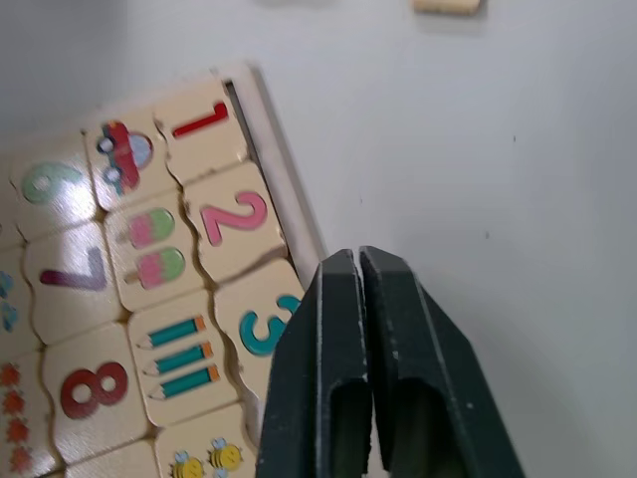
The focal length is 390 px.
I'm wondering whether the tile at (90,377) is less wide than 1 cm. No
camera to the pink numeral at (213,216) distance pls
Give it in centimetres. 13.1 cm
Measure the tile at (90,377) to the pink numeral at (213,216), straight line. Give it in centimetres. 6.3 cm
